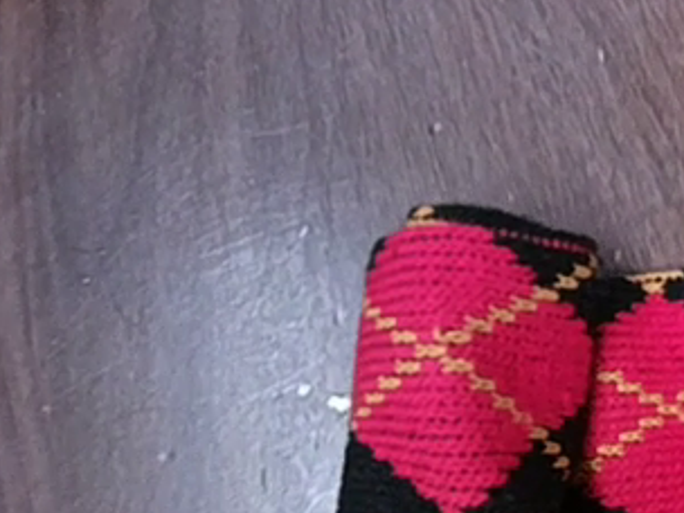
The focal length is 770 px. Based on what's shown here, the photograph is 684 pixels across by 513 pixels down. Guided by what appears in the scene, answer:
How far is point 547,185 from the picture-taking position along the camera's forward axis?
12.3cm

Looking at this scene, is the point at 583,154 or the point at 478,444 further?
the point at 583,154

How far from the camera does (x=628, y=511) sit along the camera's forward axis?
0.098 m

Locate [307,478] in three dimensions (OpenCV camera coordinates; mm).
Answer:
(-6, 37, 124)

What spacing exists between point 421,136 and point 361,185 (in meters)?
0.014

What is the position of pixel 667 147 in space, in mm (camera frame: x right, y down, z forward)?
(53, -17, 116)

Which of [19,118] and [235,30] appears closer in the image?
[235,30]

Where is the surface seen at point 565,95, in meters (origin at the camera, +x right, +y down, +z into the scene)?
(0.039, -0.027, 0.126)

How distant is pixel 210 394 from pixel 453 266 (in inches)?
2.35

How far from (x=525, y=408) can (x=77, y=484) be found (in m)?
0.093

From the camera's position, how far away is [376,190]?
0.442 feet

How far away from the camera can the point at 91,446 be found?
143 mm

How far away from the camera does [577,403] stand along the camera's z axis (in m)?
0.101

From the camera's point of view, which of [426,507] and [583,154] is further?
[583,154]

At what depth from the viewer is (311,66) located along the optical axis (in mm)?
149

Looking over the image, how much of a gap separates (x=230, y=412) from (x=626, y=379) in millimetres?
68

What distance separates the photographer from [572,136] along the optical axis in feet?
0.405

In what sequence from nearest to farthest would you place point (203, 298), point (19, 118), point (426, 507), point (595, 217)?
point (426, 507) → point (595, 217) → point (203, 298) → point (19, 118)

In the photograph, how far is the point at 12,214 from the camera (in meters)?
0.171

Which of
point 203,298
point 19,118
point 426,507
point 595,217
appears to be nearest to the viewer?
point 426,507

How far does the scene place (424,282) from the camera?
0.097 meters

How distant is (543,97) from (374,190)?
34 mm
